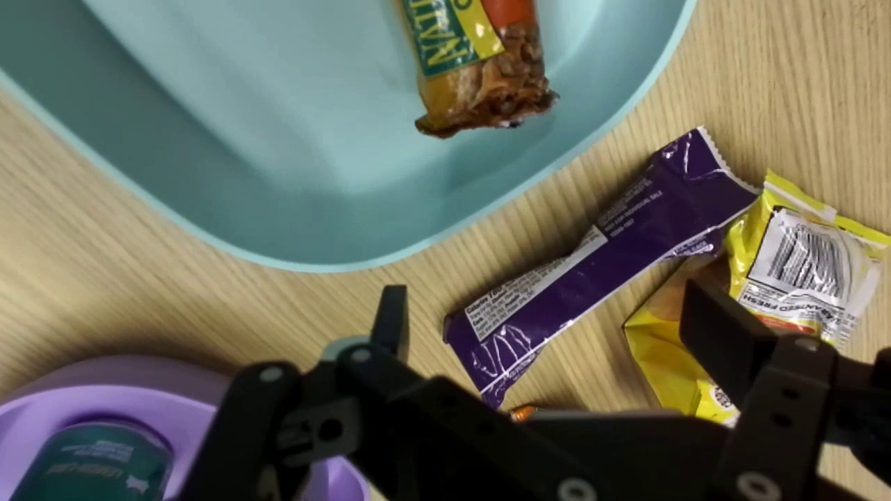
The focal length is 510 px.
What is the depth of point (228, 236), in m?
0.171
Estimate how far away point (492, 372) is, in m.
0.221
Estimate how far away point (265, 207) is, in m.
0.185
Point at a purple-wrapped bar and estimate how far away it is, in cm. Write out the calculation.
Location: (672, 211)
Edges: (468, 372), (726, 167)
Size in pixels = sqrt((726 - 468)^2 + (372 - 167)^2) = 330 px
Physical size ≈ 13.8 cm
Distance from the camera = focal length * physical size / size in pixels = 510 * 13.8 / 330 = 21.3 cm
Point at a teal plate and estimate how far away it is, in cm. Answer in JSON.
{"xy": [239, 105], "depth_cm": 17.3}
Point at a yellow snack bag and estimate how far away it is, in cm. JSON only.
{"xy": [796, 268], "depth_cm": 20.0}
